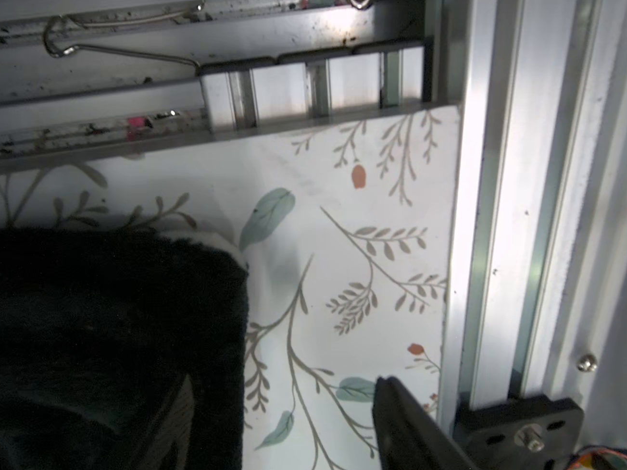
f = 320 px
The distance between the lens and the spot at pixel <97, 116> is 12.1 cm.
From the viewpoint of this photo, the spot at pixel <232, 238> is 12.4 cm away.
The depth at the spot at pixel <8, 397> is 11.1 cm.
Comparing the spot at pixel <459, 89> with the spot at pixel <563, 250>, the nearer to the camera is the spot at pixel <459, 89>.
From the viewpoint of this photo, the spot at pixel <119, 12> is 13.0 cm away.
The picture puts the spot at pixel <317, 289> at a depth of 14.0 cm.
